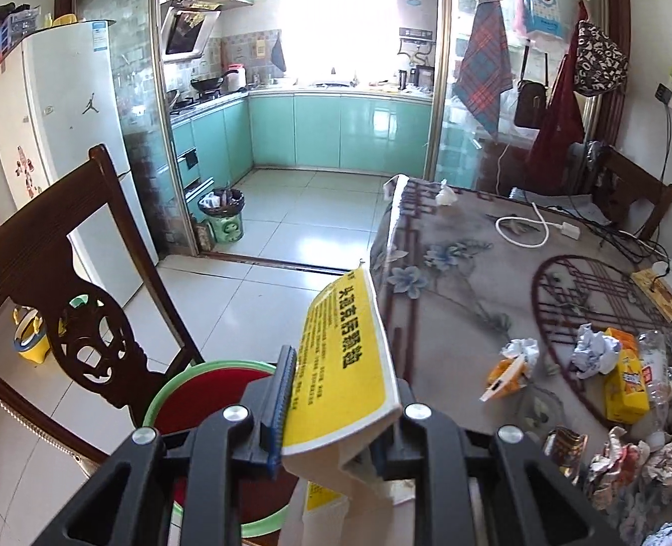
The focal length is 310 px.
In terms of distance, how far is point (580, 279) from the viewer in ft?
1.446

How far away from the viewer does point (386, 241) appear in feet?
1.694

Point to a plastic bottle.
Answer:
(652, 362)

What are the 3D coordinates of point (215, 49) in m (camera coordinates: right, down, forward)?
(-1.228, -2.327, 2.400)

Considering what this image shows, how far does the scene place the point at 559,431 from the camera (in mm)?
222

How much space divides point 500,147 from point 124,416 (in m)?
1.846

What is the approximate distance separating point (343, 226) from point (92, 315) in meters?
1.702

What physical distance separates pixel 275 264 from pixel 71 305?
1328 mm

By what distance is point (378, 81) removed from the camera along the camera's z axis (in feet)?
8.028

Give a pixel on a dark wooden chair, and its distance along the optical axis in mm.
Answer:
(80, 322), 361 mm

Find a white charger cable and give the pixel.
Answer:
(526, 227)

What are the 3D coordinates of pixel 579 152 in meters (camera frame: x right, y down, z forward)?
(1.017, -0.504, 0.909)

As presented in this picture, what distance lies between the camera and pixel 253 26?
7.602 ft

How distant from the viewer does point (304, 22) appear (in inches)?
88.78

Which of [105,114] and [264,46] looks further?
[264,46]

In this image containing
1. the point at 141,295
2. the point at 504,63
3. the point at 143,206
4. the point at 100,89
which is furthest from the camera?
the point at 143,206

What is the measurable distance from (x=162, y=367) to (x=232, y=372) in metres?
0.963

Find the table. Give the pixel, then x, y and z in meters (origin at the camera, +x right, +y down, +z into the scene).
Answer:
(457, 283), at (0.177, 0.015, 0.427)

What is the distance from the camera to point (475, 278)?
0.437 m

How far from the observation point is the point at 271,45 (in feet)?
7.994

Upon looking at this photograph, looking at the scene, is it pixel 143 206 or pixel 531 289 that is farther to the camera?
pixel 143 206
